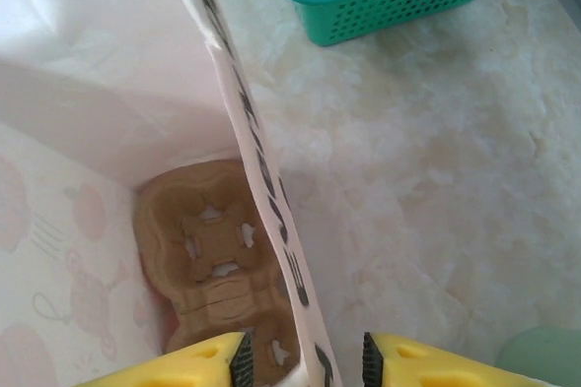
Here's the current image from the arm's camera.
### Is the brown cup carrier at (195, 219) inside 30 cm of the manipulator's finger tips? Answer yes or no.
yes

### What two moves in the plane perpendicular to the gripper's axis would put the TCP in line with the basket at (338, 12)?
2.8 cm right, 7.8 cm up

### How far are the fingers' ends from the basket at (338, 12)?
approximately 31.9 cm

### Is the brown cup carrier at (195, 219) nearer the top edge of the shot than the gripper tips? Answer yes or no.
yes

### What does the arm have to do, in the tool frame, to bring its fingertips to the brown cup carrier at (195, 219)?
9.1 cm left, 7.6 cm down, 21.3 cm forward

